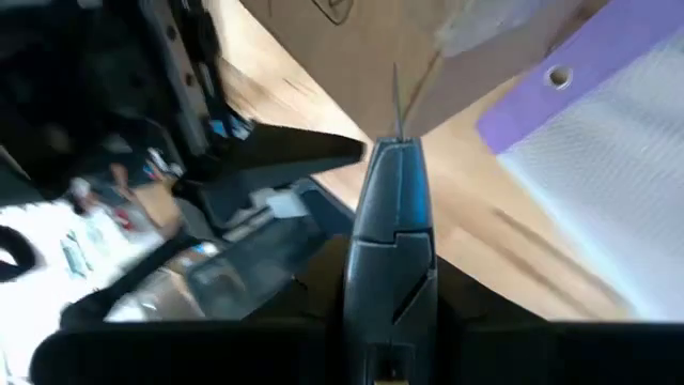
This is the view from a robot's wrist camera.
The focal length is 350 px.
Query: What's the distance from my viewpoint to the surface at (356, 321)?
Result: About 6.6 centimeters.
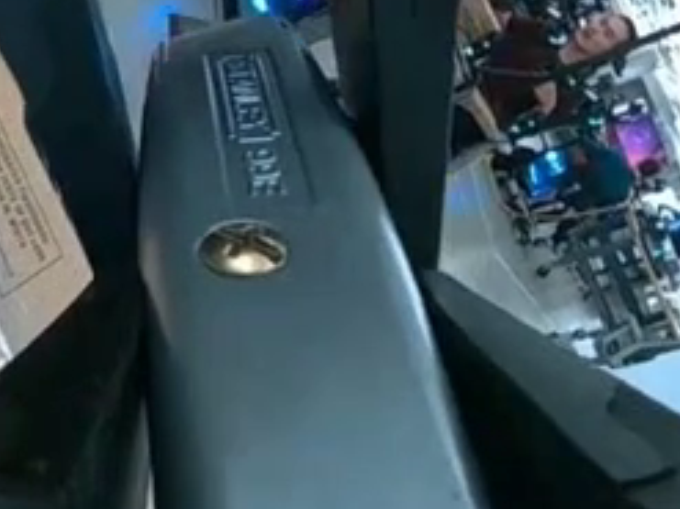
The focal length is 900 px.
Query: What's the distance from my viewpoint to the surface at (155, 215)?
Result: About 9.8 centimeters.
